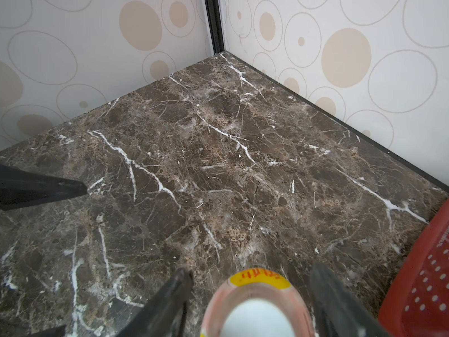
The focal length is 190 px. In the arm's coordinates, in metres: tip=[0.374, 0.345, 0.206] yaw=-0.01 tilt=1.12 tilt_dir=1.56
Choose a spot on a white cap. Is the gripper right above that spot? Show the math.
White cap: at (258, 318)
Spot straight below the gripper: (254, 305)
Offset right in the picture ≈ 0.002 m
Offset up in the picture ≈ -0.017 m
Picture right, in the arm's axes = (cos(yaw), sin(yaw)) = (cos(-0.01), sin(-0.01)) = (1.000, -0.010)
Picture up, in the arm's axes = (-sin(yaw), cos(yaw)) = (0.010, 1.000)
Move = offset right × picture right + offset up × picture up = 0.002 × (1.000, -0.010) + (-0.017) × (0.010, 1.000) = (0.002, -0.017) m
Goal = tip + move = (0.374, 0.345) + (0.002, -0.017) = (0.376, 0.328) m
Distance to move = √(0.002² + (-0.017)²) = 0.017 m
Lined up (within 0.02 m)? 0.017 < 0.02, so yes
